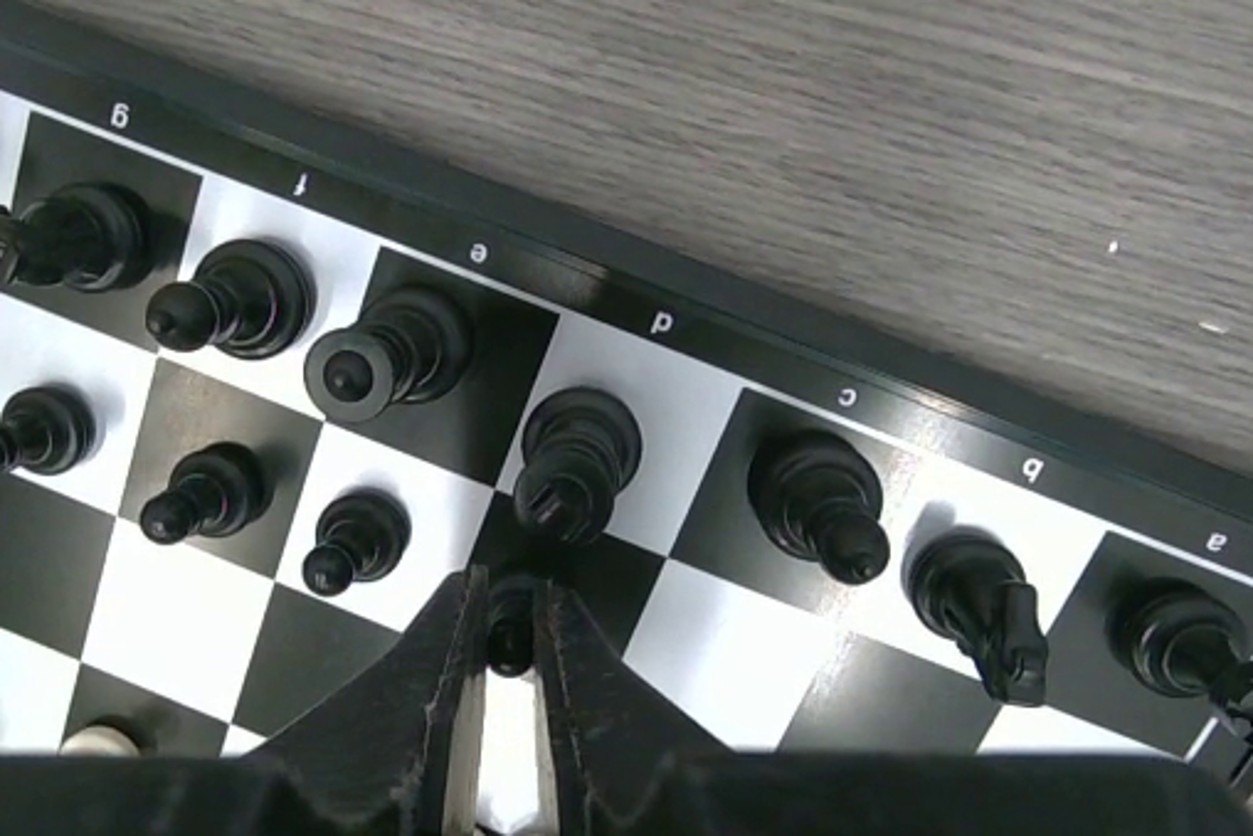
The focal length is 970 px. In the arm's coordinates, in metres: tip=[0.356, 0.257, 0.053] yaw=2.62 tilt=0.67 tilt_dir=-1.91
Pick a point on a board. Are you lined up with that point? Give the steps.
Board: at (8, 607)
Spot straight below the gripper: (514, 589)
Error right in the image ≈ -0.099 m
Error up in the image ≈ -0.012 m
Image right, in the arm's axes = (cos(yaw), sin(yaw)) = (cos(2.62), sin(2.62)) = (-0.867, 0.498)
Image up, in the arm's axes = (-sin(yaw), cos(yaw)) = (-0.498, -0.867)
Move = error right × image right + error up × image up = -0.099 × (-0.867, 0.498) + (-0.012) × (-0.498, -0.867) = (0.092, -0.039) m
Goal = tip + move = (0.356, 0.257) + (0.092, -0.039) = (0.448, 0.218) m
Length of the move = √(0.092² + (-0.039)²) = 0.100 m
Lined up (within 0.02 m)? 0.100 ≥ 0.02, so no
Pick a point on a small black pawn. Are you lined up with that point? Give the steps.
Small black pawn: at (363, 528)
Spot straight below the gripper: (514, 589)
Error right in the image ≈ -0.025 m
Error up in the image ≈ 0.009 m
Image right, in the arm's axes = (cos(yaw), sin(yaw)) = (cos(2.62), sin(2.62)) = (-0.867, 0.498)
Image up, in the arm's axes = (-sin(yaw), cos(yaw)) = (-0.498, -0.867)
Move = error right × image right + error up × image up = -0.025 × (-0.867, 0.498) + 0.009 × (-0.498, -0.867) = (0.017, -0.020) m
Goal = tip + move = (0.356, 0.257) + (0.017, -0.020) = (0.373, 0.237) m
Length of the move = √(0.017² + (-0.020)²) = 0.026 m
Lined up (within 0.02 m)? 0.026 ≥ 0.02, so no
